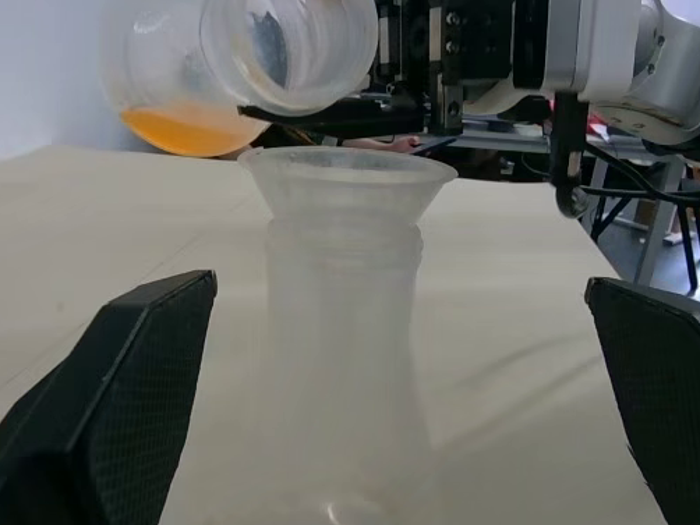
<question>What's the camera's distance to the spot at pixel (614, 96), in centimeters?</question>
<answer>Looks like 19.3 cm.</answer>
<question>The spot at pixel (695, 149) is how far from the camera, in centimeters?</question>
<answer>About 28.8 cm from the camera.</answer>
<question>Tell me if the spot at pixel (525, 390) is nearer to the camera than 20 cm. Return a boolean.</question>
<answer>False</answer>
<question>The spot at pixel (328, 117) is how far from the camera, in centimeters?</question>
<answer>The camera is 19.1 cm from the spot at pixel (328, 117).</answer>
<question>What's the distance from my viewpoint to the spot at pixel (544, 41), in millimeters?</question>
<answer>Its depth is about 187 mm.</answer>
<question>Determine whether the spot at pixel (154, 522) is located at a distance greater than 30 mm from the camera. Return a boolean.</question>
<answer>True</answer>
